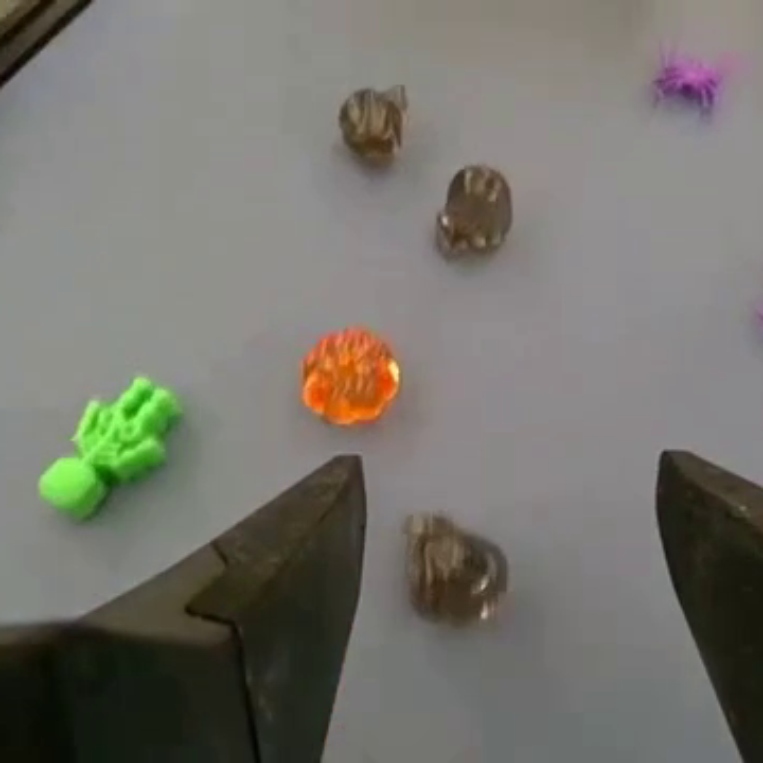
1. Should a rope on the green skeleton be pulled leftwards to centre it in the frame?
no
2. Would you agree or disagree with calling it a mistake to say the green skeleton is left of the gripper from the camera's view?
disagree
